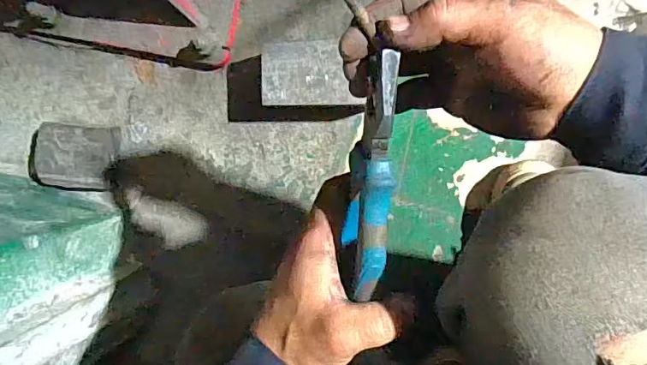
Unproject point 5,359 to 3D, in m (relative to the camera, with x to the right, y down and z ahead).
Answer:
(-0.325, 0.181, 0.504)

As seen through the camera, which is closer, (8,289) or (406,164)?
(8,289)

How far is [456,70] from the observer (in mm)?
323

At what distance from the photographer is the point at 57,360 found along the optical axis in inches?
22.46

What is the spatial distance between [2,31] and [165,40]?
273 millimetres

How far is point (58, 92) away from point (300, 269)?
637 millimetres

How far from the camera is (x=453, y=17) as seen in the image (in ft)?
0.82

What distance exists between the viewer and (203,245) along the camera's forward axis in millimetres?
755

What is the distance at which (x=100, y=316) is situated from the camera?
2.109 ft

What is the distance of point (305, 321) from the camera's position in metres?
0.31

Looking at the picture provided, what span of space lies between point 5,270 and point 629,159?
57.6 cm

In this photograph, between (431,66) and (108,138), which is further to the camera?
(108,138)

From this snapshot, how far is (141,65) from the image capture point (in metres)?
0.74

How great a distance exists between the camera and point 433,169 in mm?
683

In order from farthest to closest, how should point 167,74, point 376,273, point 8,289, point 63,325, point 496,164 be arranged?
point 167,74
point 496,164
point 63,325
point 8,289
point 376,273

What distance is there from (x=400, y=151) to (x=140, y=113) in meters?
0.40

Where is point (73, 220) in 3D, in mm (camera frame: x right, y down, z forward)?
(-320, 49, 630)

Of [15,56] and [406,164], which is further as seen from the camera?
[15,56]

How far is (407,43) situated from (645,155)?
0.14 meters

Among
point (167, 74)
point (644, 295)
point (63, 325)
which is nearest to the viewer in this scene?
point (644, 295)

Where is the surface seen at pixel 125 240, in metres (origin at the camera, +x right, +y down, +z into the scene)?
(-0.297, 0.087, 0.738)

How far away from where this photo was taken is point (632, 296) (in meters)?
0.24

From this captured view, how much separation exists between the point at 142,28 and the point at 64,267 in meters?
0.34
